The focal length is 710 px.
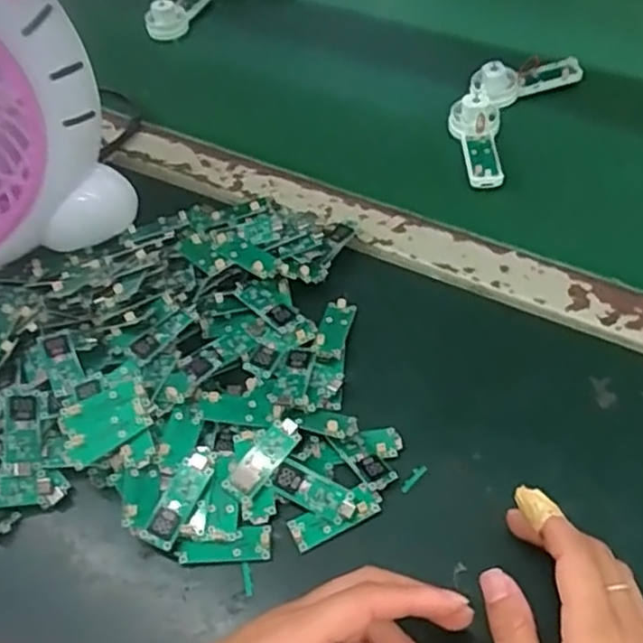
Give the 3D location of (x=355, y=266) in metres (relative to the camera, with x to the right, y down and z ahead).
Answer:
(0.024, -0.038, 0.502)

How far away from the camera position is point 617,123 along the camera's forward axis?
0.592 meters

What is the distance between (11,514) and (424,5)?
73.7 centimetres

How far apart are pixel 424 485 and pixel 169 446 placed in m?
0.147

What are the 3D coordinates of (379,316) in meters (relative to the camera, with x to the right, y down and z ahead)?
(0.039, -0.003, 0.471)

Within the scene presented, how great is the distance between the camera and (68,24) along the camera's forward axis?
1.489 feet

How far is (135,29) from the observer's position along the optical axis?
73.3 cm

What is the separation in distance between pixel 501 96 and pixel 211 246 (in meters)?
0.288

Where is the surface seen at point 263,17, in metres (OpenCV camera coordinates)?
(-0.061, -0.320, 0.768)

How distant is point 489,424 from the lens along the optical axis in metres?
0.406

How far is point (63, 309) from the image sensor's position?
0.466 metres

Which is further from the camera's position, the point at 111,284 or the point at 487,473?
the point at 111,284

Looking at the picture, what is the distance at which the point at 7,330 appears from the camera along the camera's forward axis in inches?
17.70

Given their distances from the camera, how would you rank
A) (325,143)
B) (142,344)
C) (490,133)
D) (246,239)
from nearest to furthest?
(142,344) < (246,239) < (490,133) < (325,143)

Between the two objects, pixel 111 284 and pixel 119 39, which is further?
pixel 119 39

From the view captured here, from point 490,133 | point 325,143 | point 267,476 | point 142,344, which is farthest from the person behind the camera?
point 325,143

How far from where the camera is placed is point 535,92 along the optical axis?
24.00 inches

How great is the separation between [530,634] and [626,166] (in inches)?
16.45

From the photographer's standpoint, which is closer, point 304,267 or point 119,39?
point 304,267

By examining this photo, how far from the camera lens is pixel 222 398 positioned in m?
0.421

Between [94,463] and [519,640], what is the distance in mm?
251

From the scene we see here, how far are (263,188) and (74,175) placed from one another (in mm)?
140

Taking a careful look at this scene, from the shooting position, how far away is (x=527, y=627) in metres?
0.293
